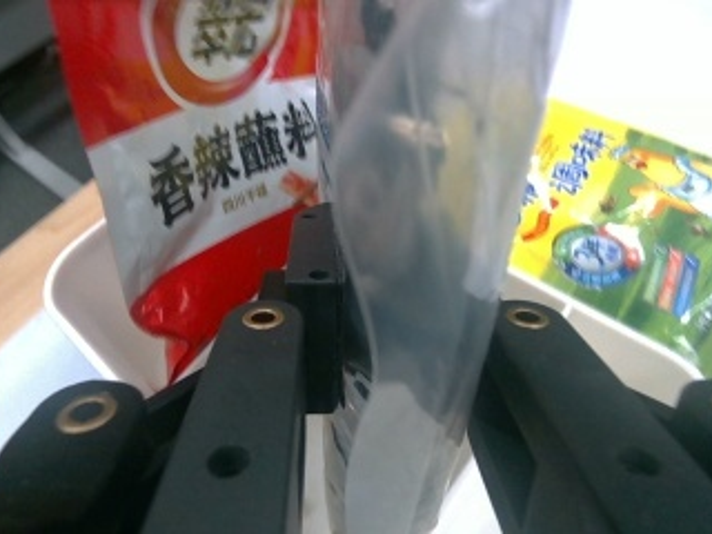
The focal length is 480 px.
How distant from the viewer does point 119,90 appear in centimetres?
14.3

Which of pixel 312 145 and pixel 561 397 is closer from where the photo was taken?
pixel 561 397

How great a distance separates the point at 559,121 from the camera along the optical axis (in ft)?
1.05

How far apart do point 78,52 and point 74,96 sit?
0.01 metres

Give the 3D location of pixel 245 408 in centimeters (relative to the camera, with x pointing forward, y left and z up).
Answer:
(6.0, 1.4, -1.8)

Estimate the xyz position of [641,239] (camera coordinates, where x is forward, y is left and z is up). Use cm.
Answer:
(25.5, -14.8, 1.4)

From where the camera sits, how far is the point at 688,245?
247mm

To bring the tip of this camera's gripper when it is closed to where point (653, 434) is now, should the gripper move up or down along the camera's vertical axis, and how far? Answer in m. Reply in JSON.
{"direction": "down", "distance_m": 0.024}

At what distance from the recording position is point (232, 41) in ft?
0.63

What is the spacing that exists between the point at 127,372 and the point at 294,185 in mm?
115

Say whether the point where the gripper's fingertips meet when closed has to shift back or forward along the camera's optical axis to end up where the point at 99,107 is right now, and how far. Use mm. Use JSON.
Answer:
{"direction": "forward", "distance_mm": 30}

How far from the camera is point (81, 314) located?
7.56 inches

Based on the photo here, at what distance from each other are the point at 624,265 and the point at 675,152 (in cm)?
9.9

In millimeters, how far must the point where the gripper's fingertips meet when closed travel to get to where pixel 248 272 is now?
123

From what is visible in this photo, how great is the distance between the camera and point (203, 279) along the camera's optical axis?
0.658 ft

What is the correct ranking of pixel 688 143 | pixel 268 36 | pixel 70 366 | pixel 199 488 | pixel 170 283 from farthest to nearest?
pixel 688 143, pixel 70 366, pixel 268 36, pixel 170 283, pixel 199 488

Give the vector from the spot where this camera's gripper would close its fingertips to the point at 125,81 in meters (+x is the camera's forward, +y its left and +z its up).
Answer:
(0.037, 0.072, 0.053)

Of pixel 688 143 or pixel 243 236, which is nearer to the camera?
pixel 243 236

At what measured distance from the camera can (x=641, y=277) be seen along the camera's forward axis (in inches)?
9.61

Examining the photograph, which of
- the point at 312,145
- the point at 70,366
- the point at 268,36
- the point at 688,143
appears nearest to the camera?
the point at 268,36

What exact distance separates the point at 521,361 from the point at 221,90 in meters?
0.17

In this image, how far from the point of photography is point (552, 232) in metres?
0.27

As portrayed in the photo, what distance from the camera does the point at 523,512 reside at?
0.07 m

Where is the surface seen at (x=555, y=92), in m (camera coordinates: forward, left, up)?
(0.364, -0.148, 0.130)

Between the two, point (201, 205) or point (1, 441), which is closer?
point (201, 205)

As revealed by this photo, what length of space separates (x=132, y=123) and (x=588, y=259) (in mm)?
223

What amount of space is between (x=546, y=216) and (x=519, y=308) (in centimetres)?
21.4
